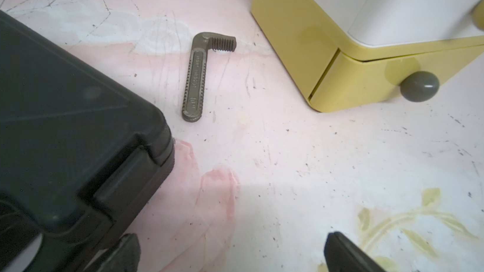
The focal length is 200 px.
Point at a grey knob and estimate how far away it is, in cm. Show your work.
Position in the image: (419, 86)
Opposite edges: (413, 73), (426, 100)
Size in the image = √((426 − 413)² + (100 − 73)²) = 30 px
Real size ≈ 2.7 cm
Distance = focal length × real size / size in the image = 200 × 2.7 / 30 = 18.0 cm
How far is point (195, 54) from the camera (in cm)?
21.9
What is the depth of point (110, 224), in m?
0.10
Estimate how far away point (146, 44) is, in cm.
23.2
